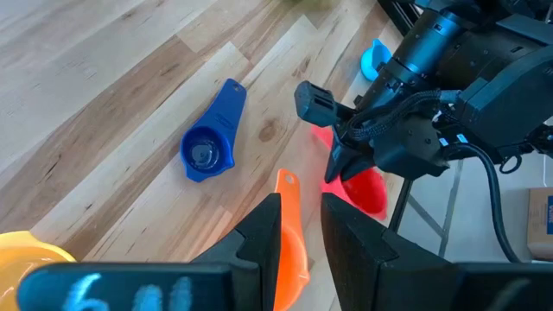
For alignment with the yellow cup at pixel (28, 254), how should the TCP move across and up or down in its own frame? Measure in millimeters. To line the gripper up with the yellow cup at pixel (28, 254) in its own frame, it should move 183 millimeters left and 73 millimeters down.
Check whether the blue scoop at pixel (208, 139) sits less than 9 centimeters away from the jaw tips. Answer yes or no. No.
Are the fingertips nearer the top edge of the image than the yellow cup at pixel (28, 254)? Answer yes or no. Yes.
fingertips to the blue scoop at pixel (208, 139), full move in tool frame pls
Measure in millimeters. Go 85 millimeters left, 28 millimeters down and 189 millimeters forward.
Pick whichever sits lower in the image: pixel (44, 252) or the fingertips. In the image, pixel (44, 252) appears lower than the fingertips.
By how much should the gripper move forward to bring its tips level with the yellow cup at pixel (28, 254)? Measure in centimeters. 6.0 centimeters along the approach axis.
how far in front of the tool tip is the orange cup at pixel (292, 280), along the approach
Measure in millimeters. Around 118 millimeters to go.
